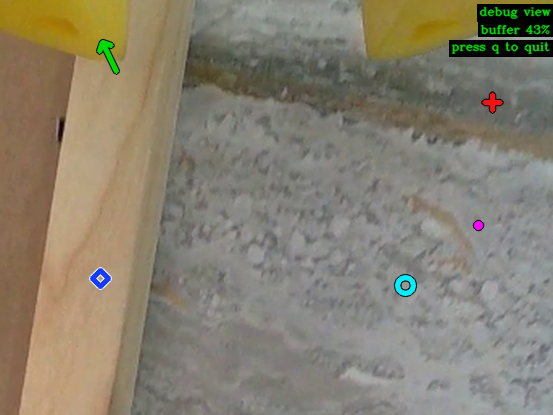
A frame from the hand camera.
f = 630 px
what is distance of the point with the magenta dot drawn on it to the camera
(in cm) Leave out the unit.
11.3
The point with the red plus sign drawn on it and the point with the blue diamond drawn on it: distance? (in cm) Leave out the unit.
7.5
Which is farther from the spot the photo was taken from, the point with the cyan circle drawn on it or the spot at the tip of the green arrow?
point with the cyan circle drawn on it
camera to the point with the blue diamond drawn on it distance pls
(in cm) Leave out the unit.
10.5
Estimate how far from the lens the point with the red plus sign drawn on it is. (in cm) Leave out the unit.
11.6
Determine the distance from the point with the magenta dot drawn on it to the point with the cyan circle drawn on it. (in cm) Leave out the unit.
1.7
